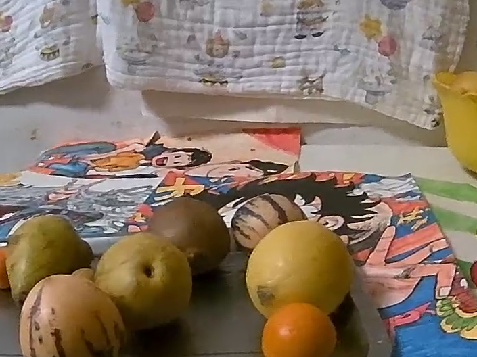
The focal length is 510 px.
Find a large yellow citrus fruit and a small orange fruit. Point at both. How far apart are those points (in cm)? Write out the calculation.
Large yellow citrus fruit: at (302, 264), depth ~ 25.8 cm
Small orange fruit: at (298, 334), depth ~ 23.0 cm
Offset across the image ~ 3.2 cm
Depth offset = 25.8 - 23.0 = 2.8 cm
Distance = sqrt(offset across the image**2 + depth offset**2) = sqrt(3.2**2 + 2.8**2) = 4.3 cm
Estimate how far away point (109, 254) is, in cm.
27.0
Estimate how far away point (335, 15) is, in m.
0.566
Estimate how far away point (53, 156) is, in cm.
68.5
